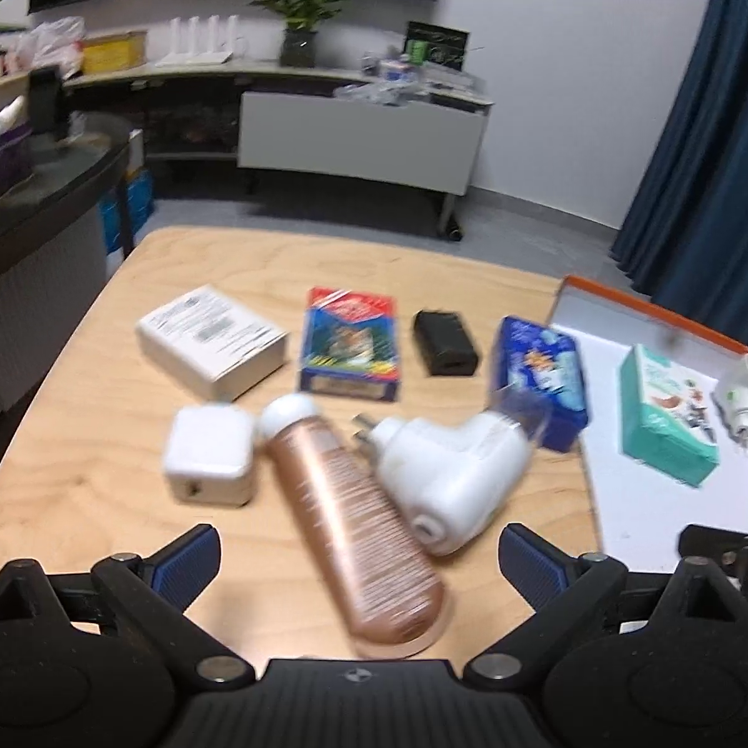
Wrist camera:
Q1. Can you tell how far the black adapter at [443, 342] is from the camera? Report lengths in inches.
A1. 11

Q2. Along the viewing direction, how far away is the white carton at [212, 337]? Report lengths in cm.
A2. 25

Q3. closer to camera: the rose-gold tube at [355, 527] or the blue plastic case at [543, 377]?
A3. rose-gold tube

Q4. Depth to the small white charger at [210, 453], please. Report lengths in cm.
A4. 20

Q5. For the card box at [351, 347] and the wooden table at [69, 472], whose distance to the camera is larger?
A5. card box

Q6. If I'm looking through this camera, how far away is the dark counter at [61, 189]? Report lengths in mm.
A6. 310

